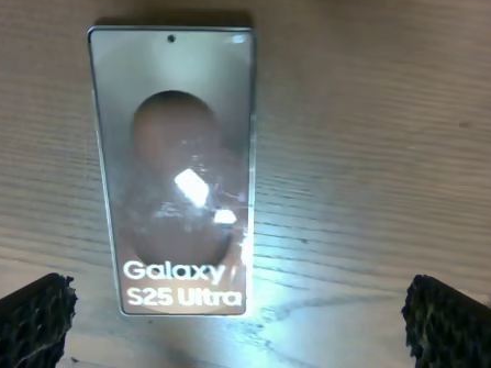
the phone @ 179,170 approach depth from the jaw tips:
9.3 cm
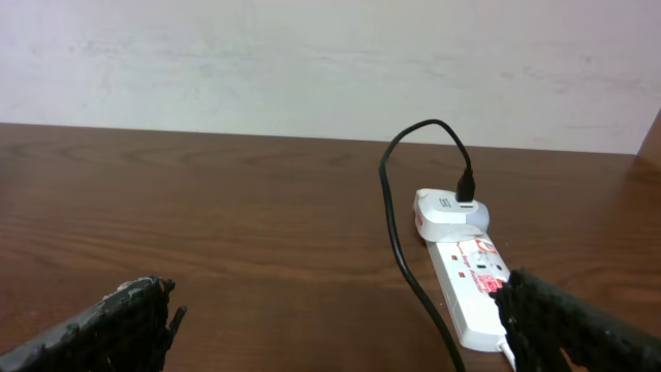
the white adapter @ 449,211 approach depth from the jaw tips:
22.3 cm
